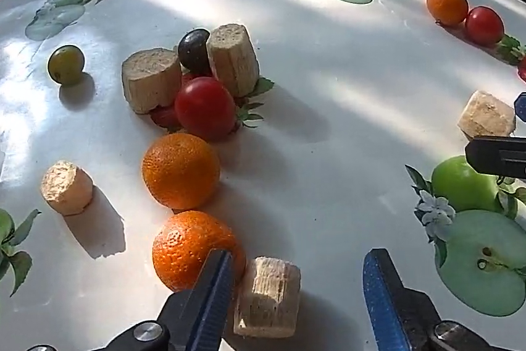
In the image, which direction should the pale cylindrical chunk at (231, 55) be nudged to increase its distance from the rough beige cylindrical chunk at (149, 74), right or left? Return JSON.
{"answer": "right"}
Would it be false to say the smaller orange at (447, 7) is to the left of the rough beige cylindrical chunk at (149, 74) from the camera's view? Return JSON.
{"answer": "yes"}
Where, left or right, would the smaller orange at (447, 7) be in a left-right mirrored copy of the picture? Return JSON.
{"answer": "left"}
